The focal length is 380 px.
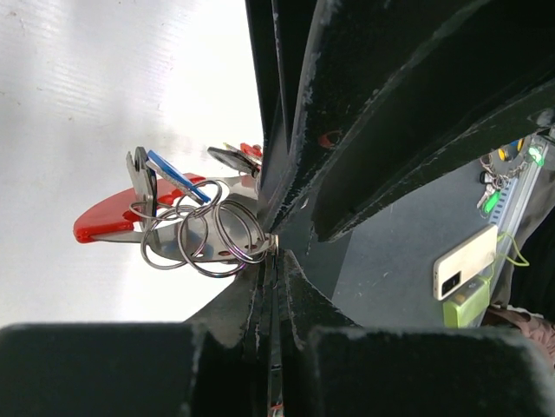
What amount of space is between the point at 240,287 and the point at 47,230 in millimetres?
262

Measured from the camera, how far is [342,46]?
0.058 m

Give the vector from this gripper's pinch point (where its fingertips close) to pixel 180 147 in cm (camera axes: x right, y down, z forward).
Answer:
(-8.5, -7.4, 18.5)

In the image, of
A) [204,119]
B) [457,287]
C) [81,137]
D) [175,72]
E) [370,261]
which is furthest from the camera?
[457,287]

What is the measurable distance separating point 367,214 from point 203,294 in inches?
12.29

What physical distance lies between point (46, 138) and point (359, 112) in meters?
0.281

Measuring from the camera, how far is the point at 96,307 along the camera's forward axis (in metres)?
0.335

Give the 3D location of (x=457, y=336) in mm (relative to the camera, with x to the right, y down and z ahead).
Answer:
(16, 11, 33)

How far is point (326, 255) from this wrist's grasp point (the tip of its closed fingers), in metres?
0.329

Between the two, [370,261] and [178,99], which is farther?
[370,261]

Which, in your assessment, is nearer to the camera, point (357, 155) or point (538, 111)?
point (538, 111)

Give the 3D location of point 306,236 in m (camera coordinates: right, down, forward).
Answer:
(0.034, 0.033, 0.443)

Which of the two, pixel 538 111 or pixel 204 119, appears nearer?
pixel 538 111

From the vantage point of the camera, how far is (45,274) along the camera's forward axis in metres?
0.305

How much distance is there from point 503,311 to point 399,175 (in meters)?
1.021

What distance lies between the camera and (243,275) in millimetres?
111

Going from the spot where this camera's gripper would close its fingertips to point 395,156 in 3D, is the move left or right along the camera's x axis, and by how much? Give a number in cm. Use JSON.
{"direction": "right", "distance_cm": 2.9}

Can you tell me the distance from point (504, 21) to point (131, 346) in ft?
0.248

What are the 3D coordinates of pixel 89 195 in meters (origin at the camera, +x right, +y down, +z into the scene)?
(-0.153, -0.011, 0.306)

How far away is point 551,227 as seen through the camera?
3.056ft

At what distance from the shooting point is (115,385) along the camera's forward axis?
3.0 centimetres

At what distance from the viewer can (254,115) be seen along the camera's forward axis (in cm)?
36.4

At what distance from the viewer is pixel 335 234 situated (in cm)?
12.2

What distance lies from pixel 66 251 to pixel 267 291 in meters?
0.270

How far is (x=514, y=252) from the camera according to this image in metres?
0.757

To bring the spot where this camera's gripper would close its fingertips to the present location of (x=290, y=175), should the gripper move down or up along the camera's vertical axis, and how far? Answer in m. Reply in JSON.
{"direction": "up", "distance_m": 0.028}

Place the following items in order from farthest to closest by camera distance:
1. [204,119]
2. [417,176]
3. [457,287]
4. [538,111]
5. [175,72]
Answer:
[457,287], [204,119], [175,72], [417,176], [538,111]
